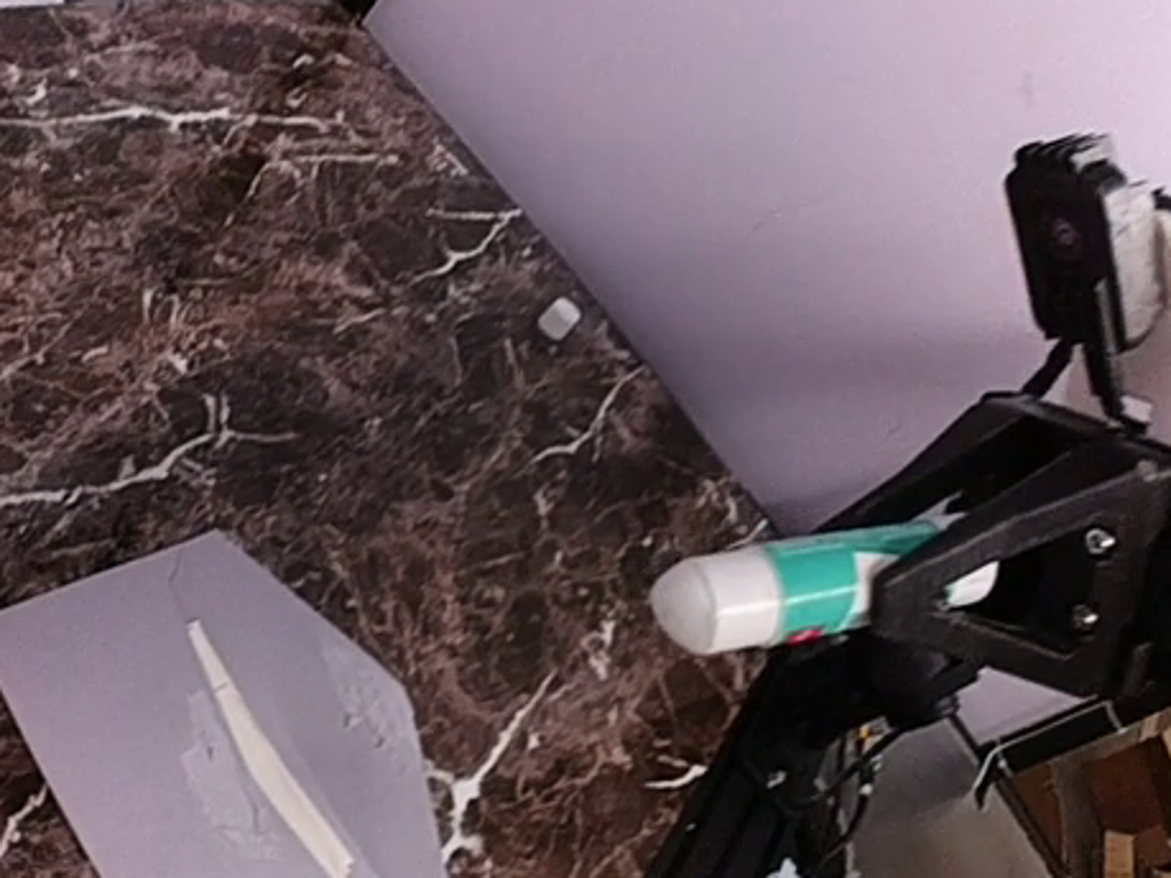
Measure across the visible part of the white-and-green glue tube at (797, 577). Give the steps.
Actual size ≈ 2.4 cm
Opposite edges: (791, 538), (807, 639)
Size in the image = √((807 − 791)² + (639 − 538)²) = 102 px
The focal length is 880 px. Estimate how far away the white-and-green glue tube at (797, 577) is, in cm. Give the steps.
Depth = focal length × actual size / size in the image = 880 × 2.4 / 102 = 20.7 cm
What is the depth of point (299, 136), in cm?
57.3
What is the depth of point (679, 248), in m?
0.751
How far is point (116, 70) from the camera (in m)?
0.474
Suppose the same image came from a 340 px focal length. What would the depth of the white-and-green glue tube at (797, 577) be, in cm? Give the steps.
Depth = focal length × actual size / size in the image = 340 × 2.4 / 102 = 8.0 cm
